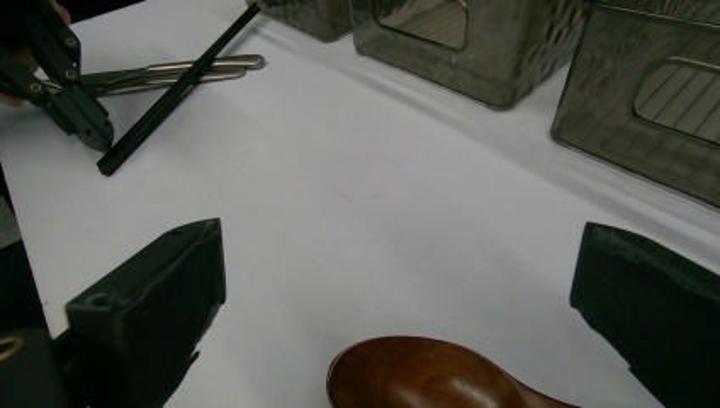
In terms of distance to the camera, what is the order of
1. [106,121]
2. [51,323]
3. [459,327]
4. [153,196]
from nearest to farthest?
[459,327] → [51,323] → [153,196] → [106,121]

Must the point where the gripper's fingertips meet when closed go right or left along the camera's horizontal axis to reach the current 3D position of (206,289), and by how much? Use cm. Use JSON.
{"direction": "left", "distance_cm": 4.0}

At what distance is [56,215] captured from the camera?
229 mm

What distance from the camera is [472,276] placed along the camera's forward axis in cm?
16.4

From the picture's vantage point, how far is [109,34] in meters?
0.421

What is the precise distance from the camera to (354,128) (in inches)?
9.71

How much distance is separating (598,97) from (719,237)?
0.081m

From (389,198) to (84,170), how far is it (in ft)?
0.708

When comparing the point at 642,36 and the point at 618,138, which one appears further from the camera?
the point at 618,138

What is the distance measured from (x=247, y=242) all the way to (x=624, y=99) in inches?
7.87

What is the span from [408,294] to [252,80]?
23.2cm

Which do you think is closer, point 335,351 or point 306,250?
point 335,351

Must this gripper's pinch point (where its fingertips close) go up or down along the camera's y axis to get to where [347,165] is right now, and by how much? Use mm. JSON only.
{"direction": "up", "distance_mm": 29}

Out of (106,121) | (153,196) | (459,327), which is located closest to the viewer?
(459,327)

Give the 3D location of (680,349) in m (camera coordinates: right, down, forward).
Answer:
(0.055, 0.025, 0.063)

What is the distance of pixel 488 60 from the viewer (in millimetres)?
226

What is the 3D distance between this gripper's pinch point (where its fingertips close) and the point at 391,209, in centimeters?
8.4

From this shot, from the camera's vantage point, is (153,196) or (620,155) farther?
(153,196)

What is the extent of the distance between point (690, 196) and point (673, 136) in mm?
32

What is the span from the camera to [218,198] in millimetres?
219

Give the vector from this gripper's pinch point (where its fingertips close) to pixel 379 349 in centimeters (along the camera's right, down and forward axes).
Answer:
(-0.2, 4.6, 2.1)

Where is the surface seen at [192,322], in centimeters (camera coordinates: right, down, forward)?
(-3.2, 2.3, 7.0)

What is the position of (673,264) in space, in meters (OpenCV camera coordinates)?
(0.056, 0.011, 0.066)

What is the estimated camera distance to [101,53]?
15.26 inches

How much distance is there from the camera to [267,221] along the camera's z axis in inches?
7.95

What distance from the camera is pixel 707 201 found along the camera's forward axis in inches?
6.84

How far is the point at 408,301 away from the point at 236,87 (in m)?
0.234
